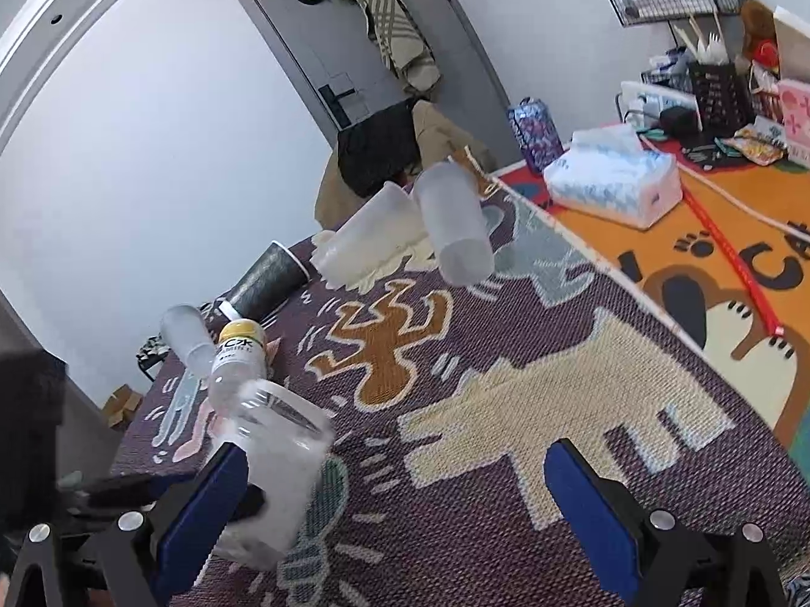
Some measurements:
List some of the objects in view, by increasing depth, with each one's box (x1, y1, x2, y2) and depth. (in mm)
- white tissue pack: [544, 124, 682, 230]; 304 mm
- bottle with yellow cap: [208, 319, 268, 418]; 368 mm
- translucent plastic cup: [413, 161, 495, 286]; 411 mm
- purple patterned can: [508, 98, 564, 175]; 449 mm
- translucent plastic cup: [312, 182, 425, 285]; 494 mm
- translucent plastic cup: [161, 305, 216, 380]; 543 mm
- black cup: [218, 242, 310, 322]; 546 mm
- cardboard box: [102, 385, 143, 430]; 2271 mm

